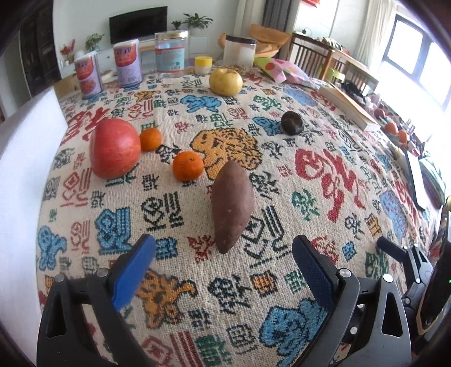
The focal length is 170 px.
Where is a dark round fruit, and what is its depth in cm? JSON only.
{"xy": [293, 123], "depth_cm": 24.8}
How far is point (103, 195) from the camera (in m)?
0.163
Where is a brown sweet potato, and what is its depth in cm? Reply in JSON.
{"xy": [231, 203], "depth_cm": 14.1}
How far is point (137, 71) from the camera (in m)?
0.310
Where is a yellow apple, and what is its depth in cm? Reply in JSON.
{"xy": [225, 81], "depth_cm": 28.1}
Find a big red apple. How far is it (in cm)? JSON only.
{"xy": [114, 148], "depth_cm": 14.1}
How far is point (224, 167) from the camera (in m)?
0.162
